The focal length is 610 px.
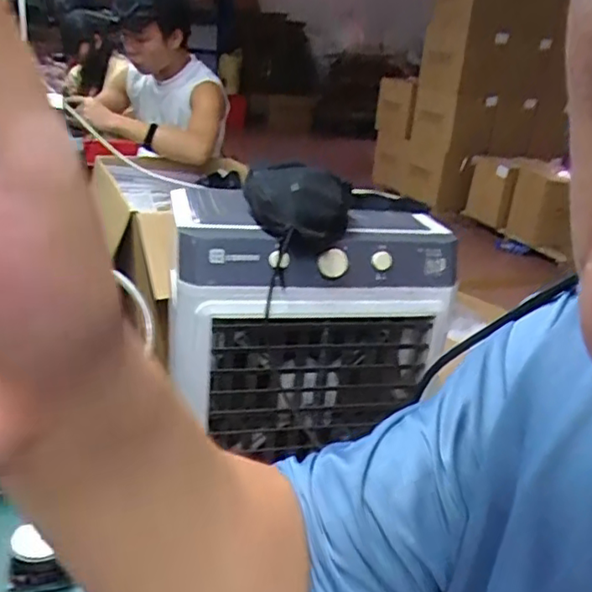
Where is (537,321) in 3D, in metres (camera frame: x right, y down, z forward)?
(0.119, 0.013, 0.301)

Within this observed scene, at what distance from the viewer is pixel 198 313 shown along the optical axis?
81.5cm

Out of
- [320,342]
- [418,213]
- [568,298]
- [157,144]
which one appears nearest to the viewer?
[568,298]

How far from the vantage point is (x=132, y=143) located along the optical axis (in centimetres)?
165.9

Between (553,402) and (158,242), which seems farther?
(158,242)

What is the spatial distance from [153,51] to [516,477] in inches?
60.58

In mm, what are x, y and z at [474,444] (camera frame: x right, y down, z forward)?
(83, 69, 285)

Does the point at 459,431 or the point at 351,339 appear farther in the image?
the point at 351,339

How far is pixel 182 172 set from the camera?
1.593 m

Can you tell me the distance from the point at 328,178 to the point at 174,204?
0.920 feet

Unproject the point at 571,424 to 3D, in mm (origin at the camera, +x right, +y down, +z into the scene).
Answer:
(116, 54, 256)

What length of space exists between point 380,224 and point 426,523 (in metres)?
0.683

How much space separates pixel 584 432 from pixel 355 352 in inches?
25.76

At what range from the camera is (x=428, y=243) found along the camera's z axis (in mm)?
876

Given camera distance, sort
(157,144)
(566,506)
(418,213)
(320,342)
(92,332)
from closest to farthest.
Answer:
(92,332) → (566,506) → (320,342) → (418,213) → (157,144)

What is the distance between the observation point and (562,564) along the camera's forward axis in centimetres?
24.2

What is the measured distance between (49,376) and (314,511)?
202 millimetres

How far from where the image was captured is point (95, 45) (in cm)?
216.3

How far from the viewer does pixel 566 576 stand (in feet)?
0.786

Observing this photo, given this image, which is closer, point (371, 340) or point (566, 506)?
point (566, 506)

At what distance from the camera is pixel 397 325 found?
0.895m

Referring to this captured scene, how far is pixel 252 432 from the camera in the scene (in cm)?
92.8

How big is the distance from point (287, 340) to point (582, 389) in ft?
2.029
